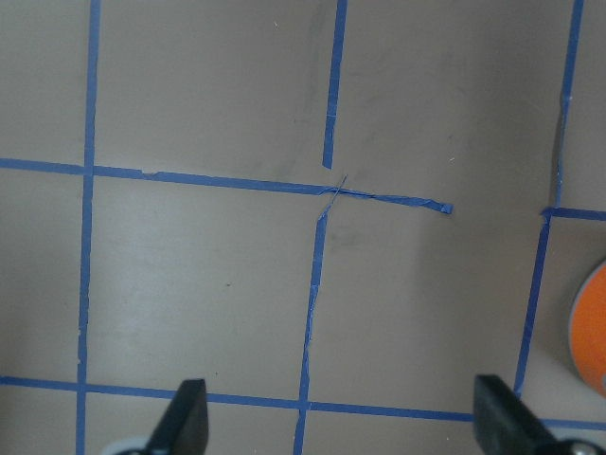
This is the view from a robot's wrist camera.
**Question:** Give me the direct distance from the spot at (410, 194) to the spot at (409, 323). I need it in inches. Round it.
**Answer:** 6 inches

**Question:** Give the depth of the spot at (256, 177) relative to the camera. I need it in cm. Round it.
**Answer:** 46 centimetres

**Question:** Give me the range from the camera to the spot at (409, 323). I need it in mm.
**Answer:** 478 millimetres

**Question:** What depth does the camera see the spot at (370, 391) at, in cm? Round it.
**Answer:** 49 centimetres

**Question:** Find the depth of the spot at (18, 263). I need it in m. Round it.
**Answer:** 0.47 metres

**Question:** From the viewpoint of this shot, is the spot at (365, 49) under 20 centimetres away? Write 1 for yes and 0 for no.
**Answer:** 0

